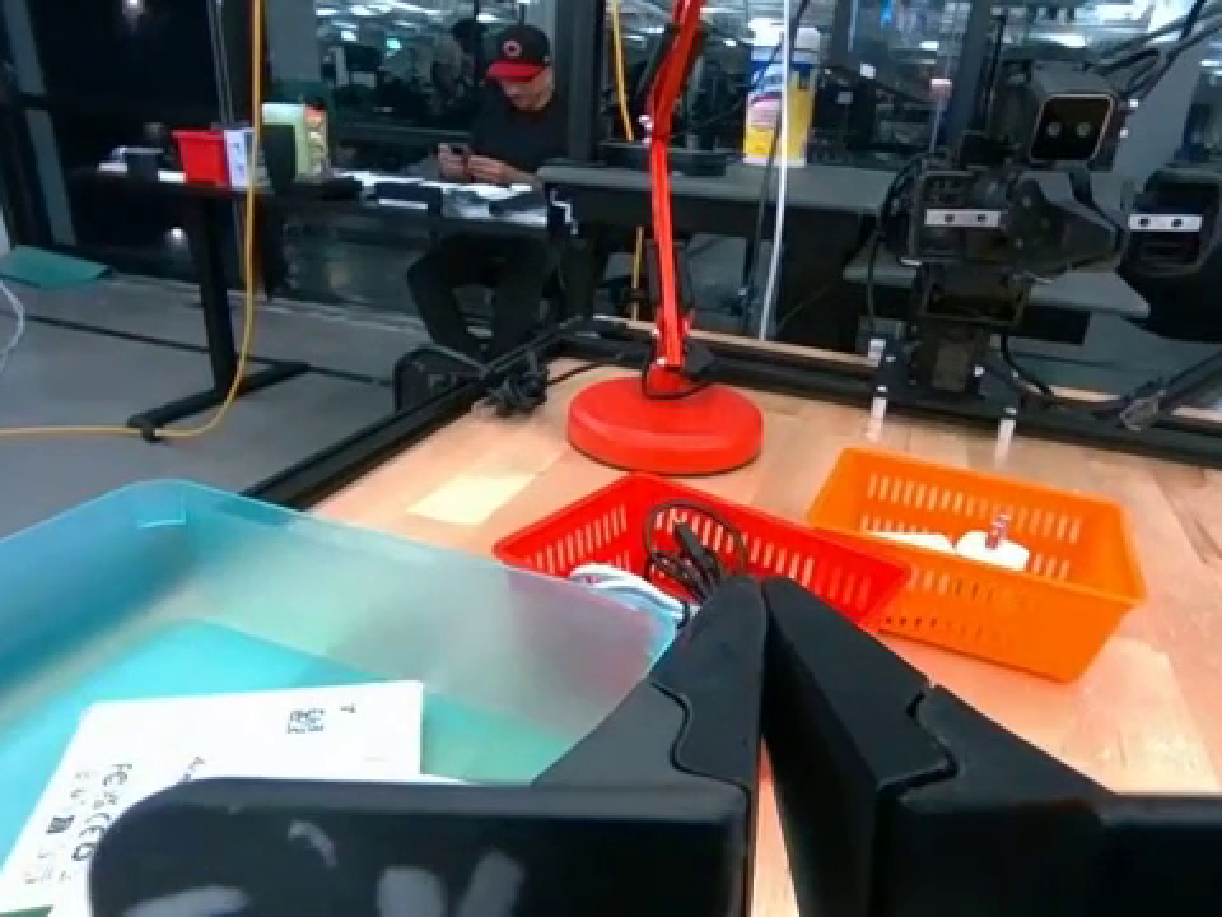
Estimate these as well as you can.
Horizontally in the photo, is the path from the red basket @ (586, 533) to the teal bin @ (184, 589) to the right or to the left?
Left.
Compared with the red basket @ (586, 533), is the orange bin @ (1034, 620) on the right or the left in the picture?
Right.
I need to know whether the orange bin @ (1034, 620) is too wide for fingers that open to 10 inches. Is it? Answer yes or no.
No.
